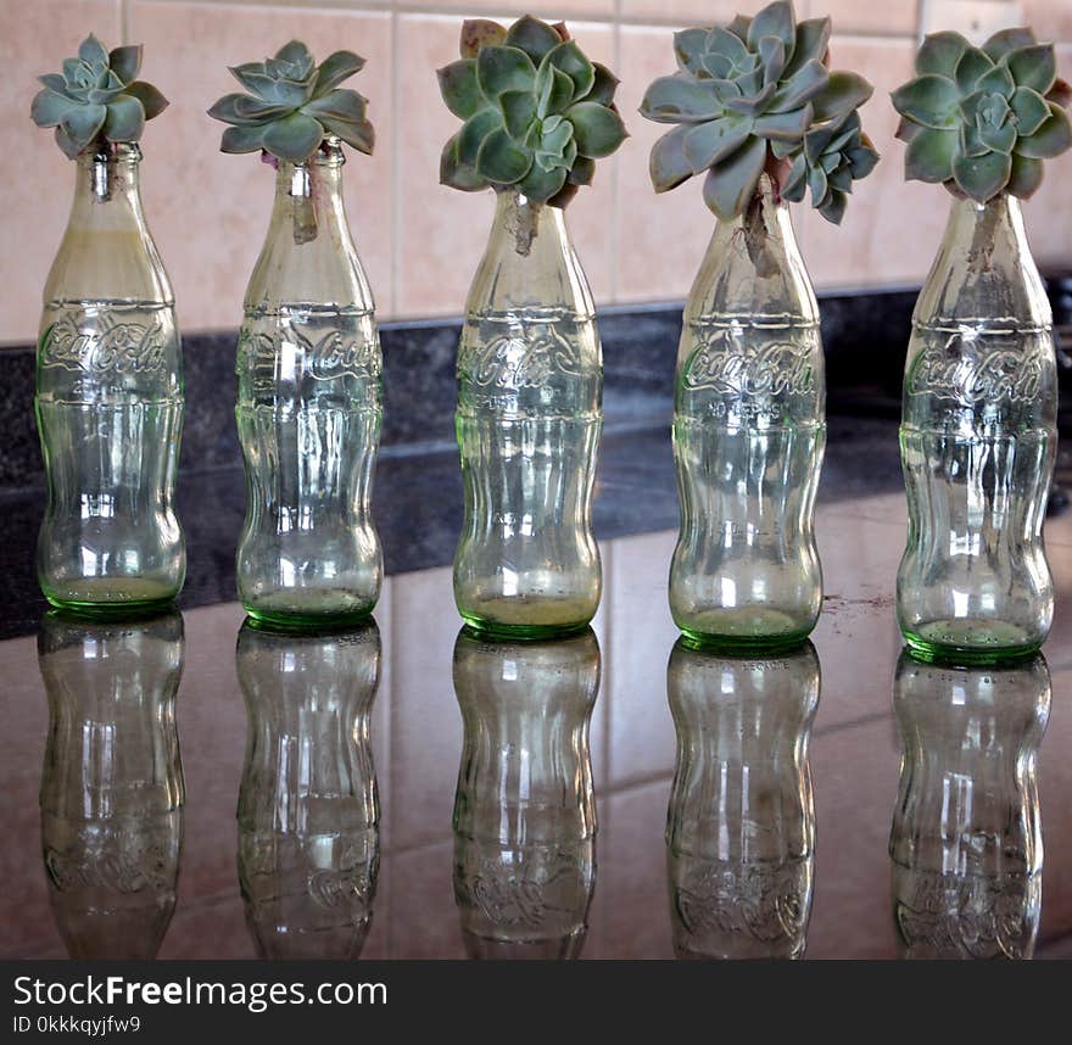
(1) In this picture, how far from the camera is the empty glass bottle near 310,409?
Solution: 110.5 cm
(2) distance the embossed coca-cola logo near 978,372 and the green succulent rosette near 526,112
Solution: 19.9 cm
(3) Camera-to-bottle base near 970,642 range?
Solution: 109.1 cm
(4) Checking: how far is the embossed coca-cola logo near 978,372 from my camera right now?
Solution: 104.8 cm
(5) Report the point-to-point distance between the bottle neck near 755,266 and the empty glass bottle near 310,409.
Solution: 18.9 cm
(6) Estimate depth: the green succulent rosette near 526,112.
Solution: 102.3 cm
